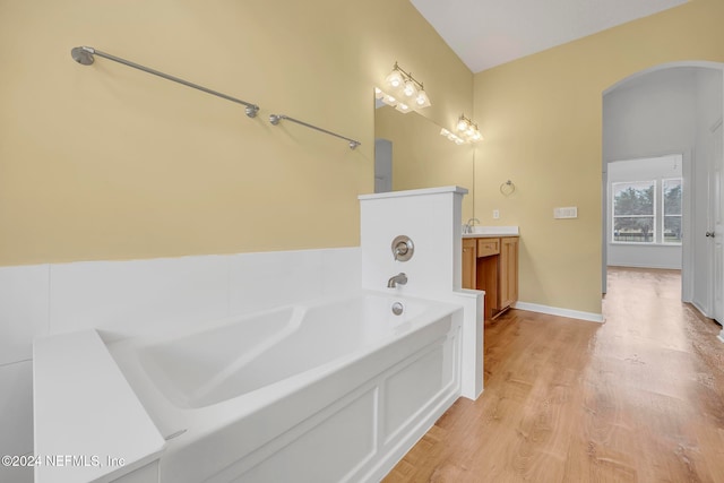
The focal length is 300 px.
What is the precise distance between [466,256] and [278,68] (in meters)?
1.83

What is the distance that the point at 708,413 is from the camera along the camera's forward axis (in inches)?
56.0

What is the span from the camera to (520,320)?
2953 millimetres

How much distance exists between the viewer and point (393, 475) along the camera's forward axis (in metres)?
1.08

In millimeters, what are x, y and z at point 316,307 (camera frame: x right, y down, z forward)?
(-244, 350, 1578)

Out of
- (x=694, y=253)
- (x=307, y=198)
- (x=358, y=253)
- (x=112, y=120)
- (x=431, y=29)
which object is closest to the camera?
(x=112, y=120)

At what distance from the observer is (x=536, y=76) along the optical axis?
10.6 feet

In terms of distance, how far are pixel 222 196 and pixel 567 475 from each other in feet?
5.80

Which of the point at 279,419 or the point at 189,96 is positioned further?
the point at 189,96

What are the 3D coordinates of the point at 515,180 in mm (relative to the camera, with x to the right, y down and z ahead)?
(1747, -696, 3375)

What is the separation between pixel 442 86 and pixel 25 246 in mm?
3232

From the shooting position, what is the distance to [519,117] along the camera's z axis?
3.35m

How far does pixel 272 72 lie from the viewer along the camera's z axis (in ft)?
5.03

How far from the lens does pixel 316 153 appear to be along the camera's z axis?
69.2 inches

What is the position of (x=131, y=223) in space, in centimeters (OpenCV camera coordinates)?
(-86, -7, 111)

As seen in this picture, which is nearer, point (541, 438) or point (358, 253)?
point (541, 438)

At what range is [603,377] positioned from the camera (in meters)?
1.79

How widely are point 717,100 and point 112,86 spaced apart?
4691 mm

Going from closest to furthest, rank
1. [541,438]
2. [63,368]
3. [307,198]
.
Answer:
1. [63,368]
2. [541,438]
3. [307,198]

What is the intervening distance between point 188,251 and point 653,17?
4.11 metres

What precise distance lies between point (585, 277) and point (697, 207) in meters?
1.78

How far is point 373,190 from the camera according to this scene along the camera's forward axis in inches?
86.0

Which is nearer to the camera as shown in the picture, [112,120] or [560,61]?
[112,120]
